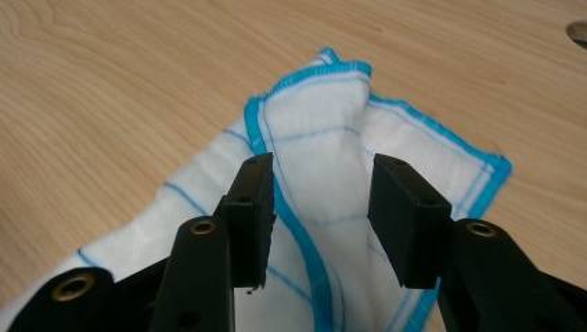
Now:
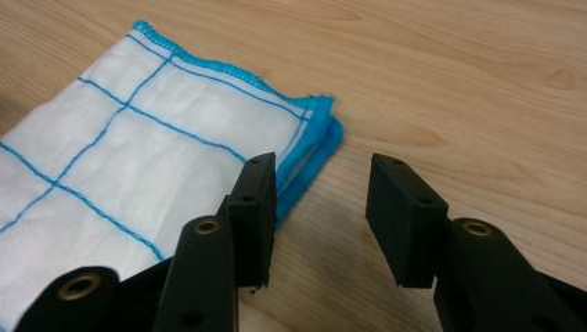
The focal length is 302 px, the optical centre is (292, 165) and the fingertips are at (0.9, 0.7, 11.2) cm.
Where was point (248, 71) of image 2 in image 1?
[418, 111]
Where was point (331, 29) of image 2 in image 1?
[482, 87]
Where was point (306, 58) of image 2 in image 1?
[465, 108]
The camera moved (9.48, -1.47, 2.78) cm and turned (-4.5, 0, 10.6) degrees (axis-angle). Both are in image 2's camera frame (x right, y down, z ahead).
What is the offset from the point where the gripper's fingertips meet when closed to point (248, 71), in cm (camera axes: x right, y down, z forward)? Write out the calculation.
Match in image 1: (418, 111)
Lens distortion: small
Corrected for the turn = (418, 111) rotated by (4.5, 0, -10.6) degrees = (406, 63)
Parallax in x = 406 - 248 = 158 px
Pixels from centre = 406 - 292 = 114 px
Depth = (focal length * move right - pixels from centre * move ahead) / parallax = (302 * 9.48 - 114 * 2.78) / 158 = (2862.96 - 316.92) / 158 = 2546.04 / 158 = 16.1 cm
Right of the camera = (x - centre x) * depth / focal length = (248 - 292) * 16.1 / 302 = -2.3 cm
Down from the camera = (y - centre y) * depth / focal length = (71 - 165) * 16.1 / 302 = -5.0 cm
From the fingertips = (right, down, depth) - fingertips = (-2.3, -5.0, 16.1) - (0.9, 0.7, 11.2) = (-3.2, -5.7, 4.9) cm
Would the fingertips close on that exact spot? no
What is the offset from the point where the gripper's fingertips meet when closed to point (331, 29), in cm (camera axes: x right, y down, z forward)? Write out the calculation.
Match in image 1: (482, 87)
Lens distortion: small
Corrected for the turn = (482, 87) rotated by (4.5, 0, -10.6) degrees = (467, 26)
Parallax in x = 467 - 331 = 136 px
Pixels from centre = 467 - 292 = 175 px
Depth = (focal length * move right - pixels from centre * move ahead) / parallax = (302 * 9.48 - 175 * 2.78) / 136 = (2862.96 - 486.5) / 136 = 2376.46 / 136 = 17.5 cm
Right of the camera = (x - centre x) * depth / focal length = (331 - 292) * 17.5 / 302 = 2.3 cm
Down from the camera = (y - centre y) * depth / focal length = (29 - 165) * 17.5 / 302 = -7.9 cm
From the fingertips = (right, down, depth) - fingertips = (2.3, -7.9, 17.5) - (0.9, 0.7, 11.2) = (1.4, -8.6, 6.3) cm
Would the fingertips close on that exact spot? no
